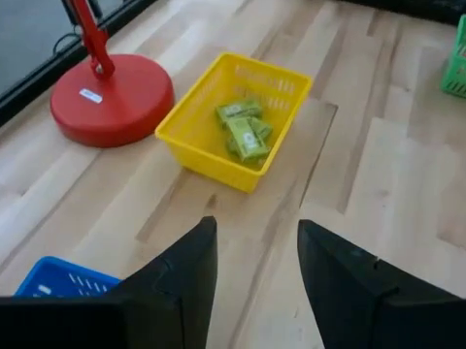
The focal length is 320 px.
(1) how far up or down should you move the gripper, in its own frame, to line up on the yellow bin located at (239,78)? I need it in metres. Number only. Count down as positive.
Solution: -0.039
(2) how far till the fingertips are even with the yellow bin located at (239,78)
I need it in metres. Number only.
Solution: 0.320
